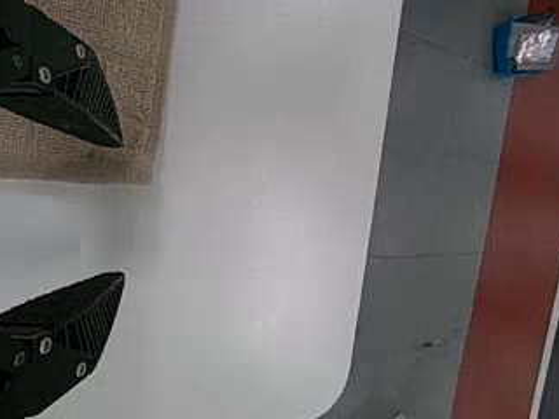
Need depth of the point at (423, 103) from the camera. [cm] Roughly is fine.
149 cm
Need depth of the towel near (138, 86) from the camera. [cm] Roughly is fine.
20 cm
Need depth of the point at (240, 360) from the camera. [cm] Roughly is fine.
26 cm
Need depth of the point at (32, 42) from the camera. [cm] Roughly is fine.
13 cm
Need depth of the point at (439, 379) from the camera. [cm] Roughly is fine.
182 cm
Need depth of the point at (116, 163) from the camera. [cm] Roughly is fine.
20 cm
